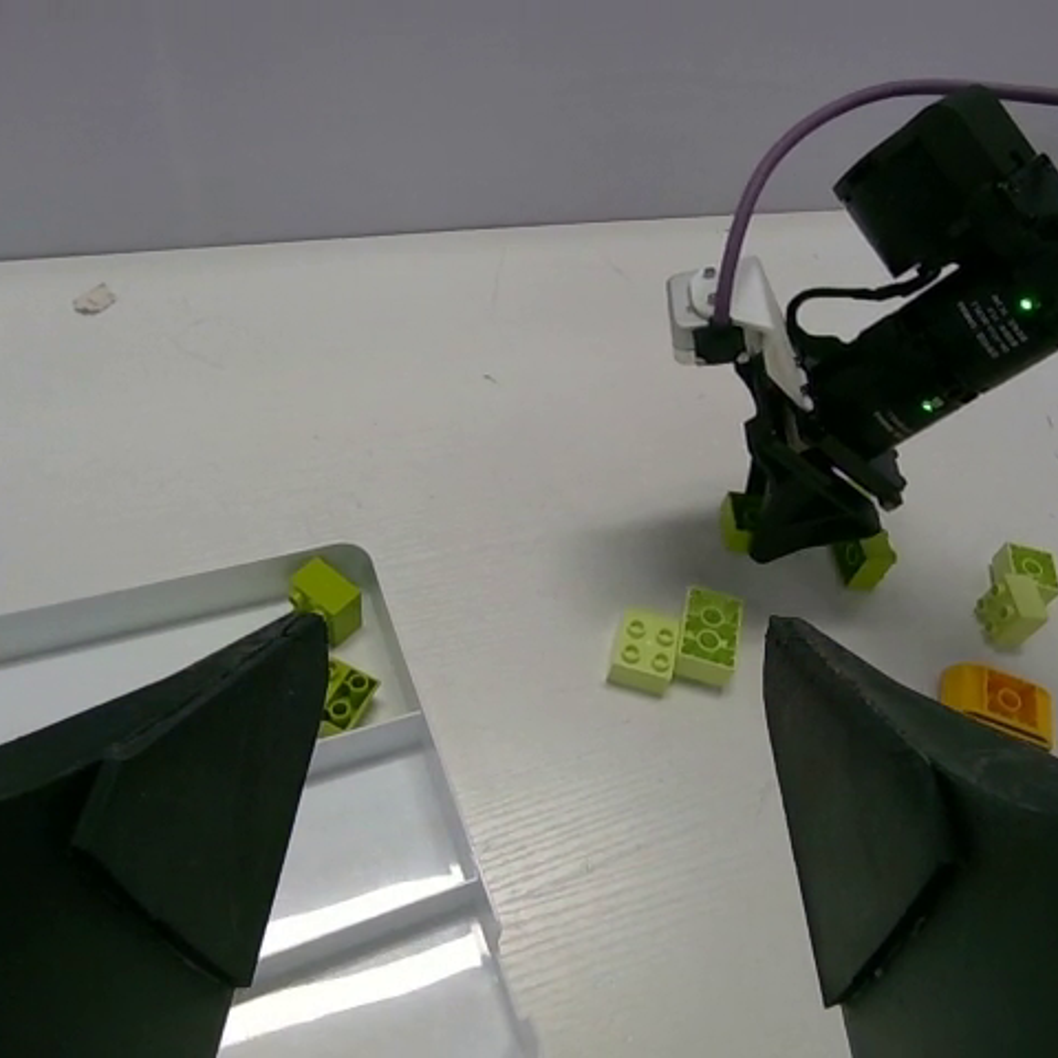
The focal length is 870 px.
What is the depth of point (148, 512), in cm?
47.7
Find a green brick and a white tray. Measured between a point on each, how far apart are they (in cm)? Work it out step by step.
Green brick: at (713, 616), depth ~ 48.1 cm
White tray: at (380, 964), depth ~ 36.1 cm
Offset across the image ~ 20.9 cm
Depth offset = 48.1 - 36.1 = 12.0 cm
Straight-line distance = sqrt(offset across the image**2 + depth offset**2) = sqrt(20.9**2 + 12.0**2) = 24.1 cm
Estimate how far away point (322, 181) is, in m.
0.614
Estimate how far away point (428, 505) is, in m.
0.516
